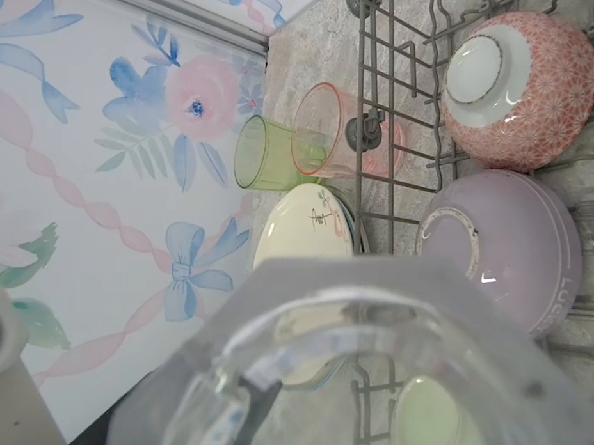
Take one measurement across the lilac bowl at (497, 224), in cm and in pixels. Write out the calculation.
True span ≈ 7.6 cm
Edges: (479, 284), (549, 188)
Apparent span = √((549 - 479)² + (284 - 188)²) = 119 px
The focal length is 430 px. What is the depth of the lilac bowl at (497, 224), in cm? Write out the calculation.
Distance = focal length · true span / apparent span = 430 · 7.6 / 119 = 27.5 cm
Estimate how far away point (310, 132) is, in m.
0.415
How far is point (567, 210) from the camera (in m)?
0.282
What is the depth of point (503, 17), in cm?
30.8
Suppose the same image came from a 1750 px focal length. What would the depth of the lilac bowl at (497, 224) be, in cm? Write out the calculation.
Distance = focal length · true span / apparent span = 1750 · 7.6 / 119 = 111.8 cm
